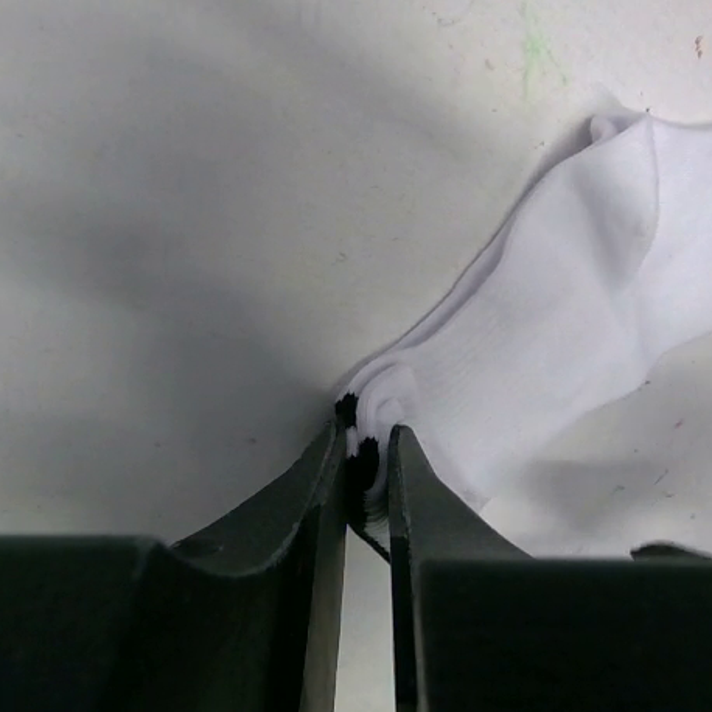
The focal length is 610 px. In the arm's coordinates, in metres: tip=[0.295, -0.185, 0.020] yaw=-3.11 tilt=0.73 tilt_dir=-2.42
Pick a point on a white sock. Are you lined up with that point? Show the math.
White sock: at (669, 235)
Spot straight below the gripper: (362, 428)
Gap right in the picture ≈ 0.120 m
Gap up in the picture ≈ 0.033 m
Picture right, in the arm's axes = (cos(yaw), sin(yaw)) = (cos(-3.11), sin(-3.11)) = (-1.000, -0.032)
Picture up, in the arm's axes = (-sin(yaw), cos(yaw)) = (0.032, -1.000)
Move = gap right × picture right + gap up × picture up = 0.120 × (-1.000, -0.032) + 0.033 × (0.032, -1.000) = (-0.119, -0.037) m
Goal = tip + move = (0.295, -0.185) + (-0.119, -0.037) = (0.176, -0.222) m
Distance to move = √((-0.119)² + (-0.037)²) = 0.125 m
Lined up (within 0.02 m)? 0.125 ≥ 0.02, so no
